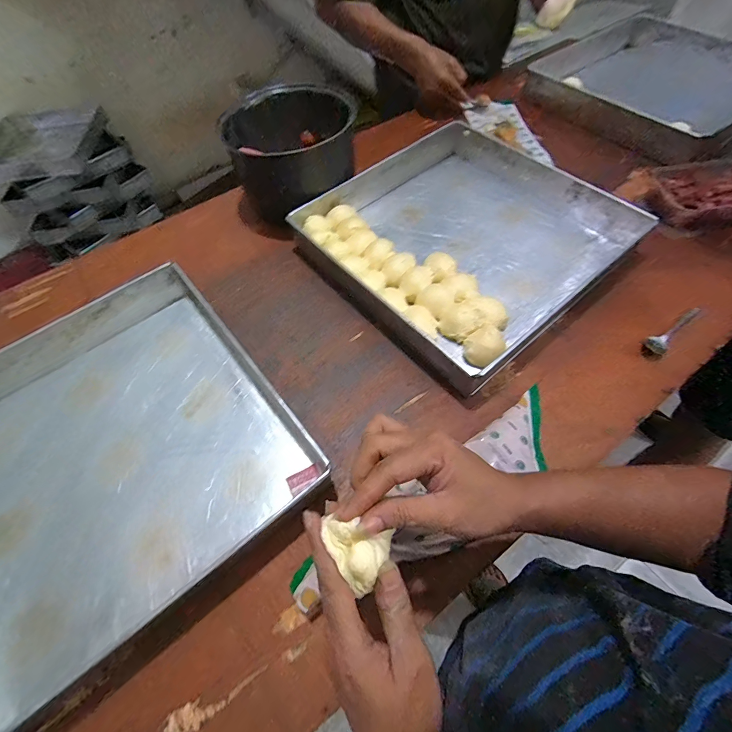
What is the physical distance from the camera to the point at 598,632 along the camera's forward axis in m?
0.265

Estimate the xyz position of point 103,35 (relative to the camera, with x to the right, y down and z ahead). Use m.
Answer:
(-1.247, -1.572, 1.764)

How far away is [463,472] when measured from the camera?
246 millimetres

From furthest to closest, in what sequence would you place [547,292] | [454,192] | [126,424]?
[454,192] > [547,292] > [126,424]

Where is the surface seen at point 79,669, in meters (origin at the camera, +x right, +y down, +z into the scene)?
(-0.269, 0.284, 0.348)

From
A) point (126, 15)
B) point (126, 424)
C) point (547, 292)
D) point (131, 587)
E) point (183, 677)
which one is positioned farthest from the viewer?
point (126, 15)

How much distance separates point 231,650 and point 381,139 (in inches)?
43.78

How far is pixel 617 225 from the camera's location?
607mm

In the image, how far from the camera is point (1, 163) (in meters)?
1.748

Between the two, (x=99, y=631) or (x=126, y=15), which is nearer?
(x=99, y=631)

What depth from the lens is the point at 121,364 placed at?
0.574 meters

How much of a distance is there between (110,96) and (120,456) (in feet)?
7.645

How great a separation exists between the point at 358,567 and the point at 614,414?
0.415m

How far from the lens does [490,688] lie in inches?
11.21

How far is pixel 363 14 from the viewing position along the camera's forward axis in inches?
33.96

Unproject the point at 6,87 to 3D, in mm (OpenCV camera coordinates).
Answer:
(-1684, -1306, 1740)

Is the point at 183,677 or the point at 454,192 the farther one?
the point at 454,192

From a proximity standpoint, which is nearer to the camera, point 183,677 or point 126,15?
point 183,677

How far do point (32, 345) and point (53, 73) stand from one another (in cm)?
214.8

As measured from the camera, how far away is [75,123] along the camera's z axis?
6.058 feet

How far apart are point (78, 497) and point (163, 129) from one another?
2.375 m

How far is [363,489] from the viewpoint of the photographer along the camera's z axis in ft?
0.783

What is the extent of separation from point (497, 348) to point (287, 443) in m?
0.299
